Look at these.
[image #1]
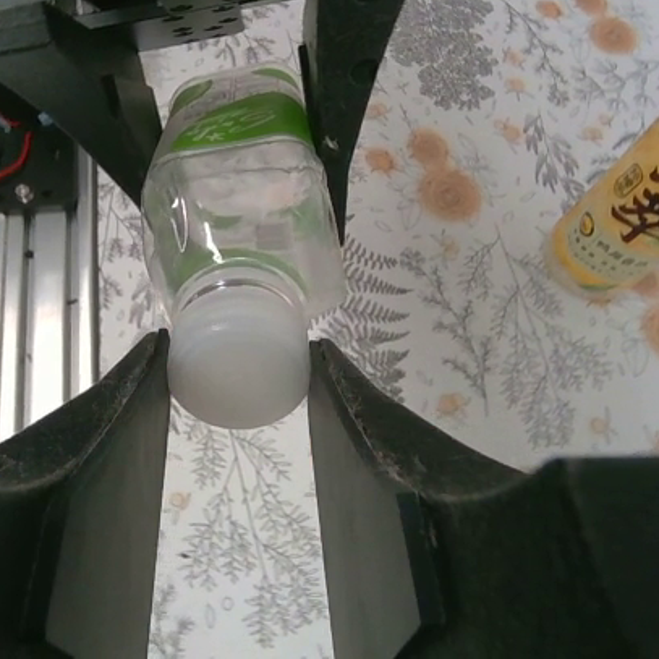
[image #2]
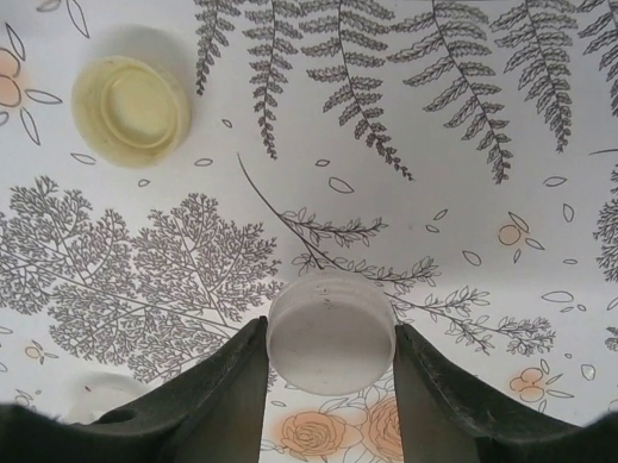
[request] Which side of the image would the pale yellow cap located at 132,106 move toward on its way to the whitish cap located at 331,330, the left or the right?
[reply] Right.
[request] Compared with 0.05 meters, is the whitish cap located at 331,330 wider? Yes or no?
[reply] No.
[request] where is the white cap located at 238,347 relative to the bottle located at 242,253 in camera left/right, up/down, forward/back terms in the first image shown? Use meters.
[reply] Left by 0.000 meters, down by 0.021 meters, back by 0.024 meters.
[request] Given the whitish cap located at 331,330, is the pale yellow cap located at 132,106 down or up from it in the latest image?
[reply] Up.
